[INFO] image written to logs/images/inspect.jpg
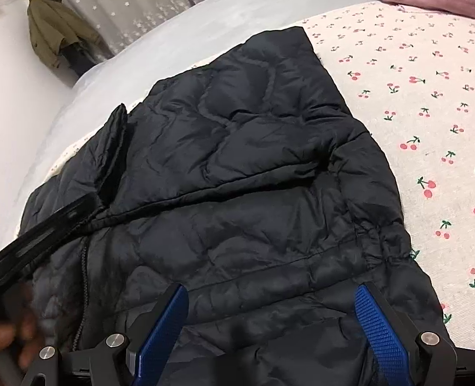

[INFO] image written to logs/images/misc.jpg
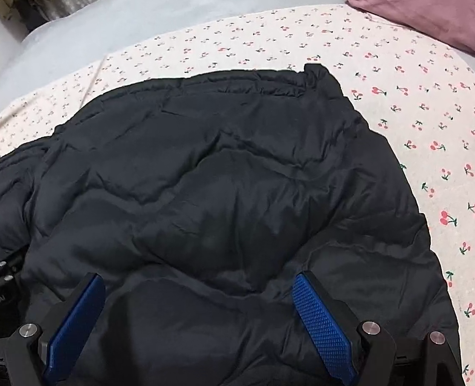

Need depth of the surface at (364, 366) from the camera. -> approximately 2.1 inches
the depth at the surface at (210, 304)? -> approximately 4.8 inches
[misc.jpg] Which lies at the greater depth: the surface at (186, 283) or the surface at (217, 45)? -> the surface at (217, 45)
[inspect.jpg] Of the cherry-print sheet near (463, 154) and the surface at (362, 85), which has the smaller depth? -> the cherry-print sheet near (463, 154)
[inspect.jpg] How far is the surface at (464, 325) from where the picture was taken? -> approximately 3.4 inches
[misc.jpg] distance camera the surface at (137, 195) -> approximately 5.9 inches
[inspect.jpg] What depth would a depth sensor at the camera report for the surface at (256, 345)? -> approximately 4.9 inches
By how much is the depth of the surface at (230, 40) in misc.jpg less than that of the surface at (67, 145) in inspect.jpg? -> 11.9 inches
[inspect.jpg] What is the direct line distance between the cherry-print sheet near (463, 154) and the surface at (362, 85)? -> approximately 5.0 inches
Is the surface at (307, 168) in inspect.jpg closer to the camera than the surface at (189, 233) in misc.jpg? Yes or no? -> no
